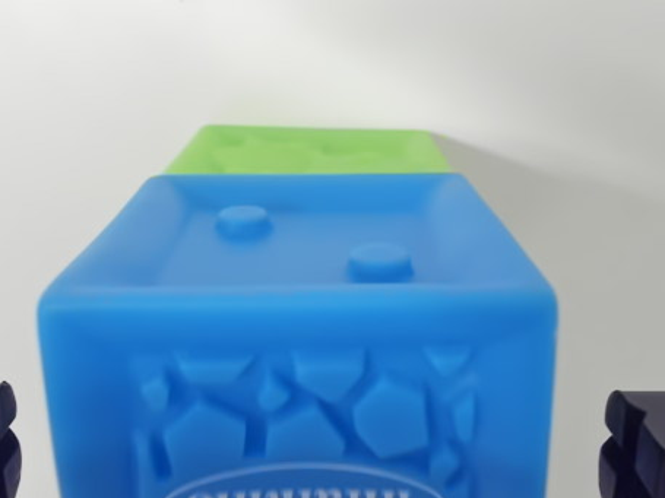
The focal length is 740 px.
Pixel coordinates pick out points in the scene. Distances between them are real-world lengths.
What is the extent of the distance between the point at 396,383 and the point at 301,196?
4.4cm

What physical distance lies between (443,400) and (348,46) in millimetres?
104

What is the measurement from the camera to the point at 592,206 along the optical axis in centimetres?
17.8

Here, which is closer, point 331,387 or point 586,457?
point 331,387

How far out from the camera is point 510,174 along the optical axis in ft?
0.574

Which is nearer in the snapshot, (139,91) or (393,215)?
(393,215)

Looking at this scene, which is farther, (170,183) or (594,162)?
(594,162)

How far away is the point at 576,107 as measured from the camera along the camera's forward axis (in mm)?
170

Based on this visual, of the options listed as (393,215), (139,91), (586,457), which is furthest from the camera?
(586,457)

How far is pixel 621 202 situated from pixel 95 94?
126 mm

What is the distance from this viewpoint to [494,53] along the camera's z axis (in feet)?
0.543

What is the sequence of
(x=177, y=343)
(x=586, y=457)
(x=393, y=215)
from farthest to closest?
(x=586, y=457) > (x=393, y=215) > (x=177, y=343)

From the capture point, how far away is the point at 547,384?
80 millimetres

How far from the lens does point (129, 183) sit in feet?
0.573

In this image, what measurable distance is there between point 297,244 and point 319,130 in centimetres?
7.7

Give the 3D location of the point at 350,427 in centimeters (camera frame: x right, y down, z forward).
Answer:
(0.2, 1.9, 8.2)

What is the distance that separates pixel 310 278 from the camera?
8.7 centimetres

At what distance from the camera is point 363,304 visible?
0.077 metres

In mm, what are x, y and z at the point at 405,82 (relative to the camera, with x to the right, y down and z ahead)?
(17, -38, 167)

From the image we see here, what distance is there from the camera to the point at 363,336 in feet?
0.256

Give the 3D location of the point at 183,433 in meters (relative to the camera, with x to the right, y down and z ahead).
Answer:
(-0.016, 0.020, 0.082)

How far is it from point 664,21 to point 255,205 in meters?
0.108
